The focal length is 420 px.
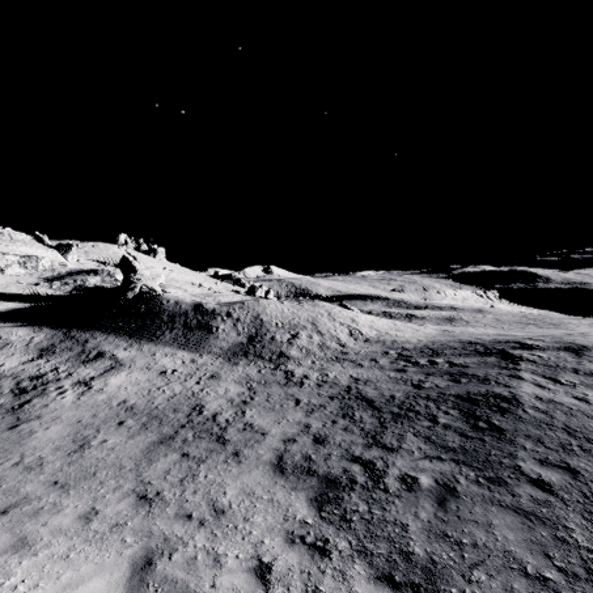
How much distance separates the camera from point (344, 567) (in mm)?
7172

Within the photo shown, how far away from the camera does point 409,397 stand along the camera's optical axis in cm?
1496

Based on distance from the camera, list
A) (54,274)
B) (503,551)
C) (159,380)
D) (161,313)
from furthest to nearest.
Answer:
(54,274)
(161,313)
(159,380)
(503,551)

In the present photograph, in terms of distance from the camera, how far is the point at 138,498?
32.2 ft

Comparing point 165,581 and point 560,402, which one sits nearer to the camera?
point 165,581

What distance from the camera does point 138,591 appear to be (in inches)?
275

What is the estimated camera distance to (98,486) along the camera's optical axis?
10537 millimetres

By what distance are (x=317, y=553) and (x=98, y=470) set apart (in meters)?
6.55

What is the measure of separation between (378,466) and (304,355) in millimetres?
13445

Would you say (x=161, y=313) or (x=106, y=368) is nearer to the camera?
(x=106, y=368)

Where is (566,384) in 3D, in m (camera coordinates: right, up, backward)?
(9.63, -3.14, -14.36)

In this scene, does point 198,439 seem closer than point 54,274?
Yes

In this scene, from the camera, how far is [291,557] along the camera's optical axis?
7499 millimetres

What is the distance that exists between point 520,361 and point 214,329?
60.6 ft

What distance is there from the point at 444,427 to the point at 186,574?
7.71 metres

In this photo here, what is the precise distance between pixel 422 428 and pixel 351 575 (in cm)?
599

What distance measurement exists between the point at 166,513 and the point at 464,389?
34.2 ft

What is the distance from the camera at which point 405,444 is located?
11.4 m

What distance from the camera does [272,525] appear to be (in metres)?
8.42

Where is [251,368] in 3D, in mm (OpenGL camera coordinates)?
(-2115, -3593, -21787)

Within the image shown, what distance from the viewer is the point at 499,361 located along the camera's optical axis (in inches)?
706

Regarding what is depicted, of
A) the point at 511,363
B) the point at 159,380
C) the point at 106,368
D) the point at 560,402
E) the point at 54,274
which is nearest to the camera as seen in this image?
the point at 560,402

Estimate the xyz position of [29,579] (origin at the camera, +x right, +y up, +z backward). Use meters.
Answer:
(-4.03, -4.31, -7.25)
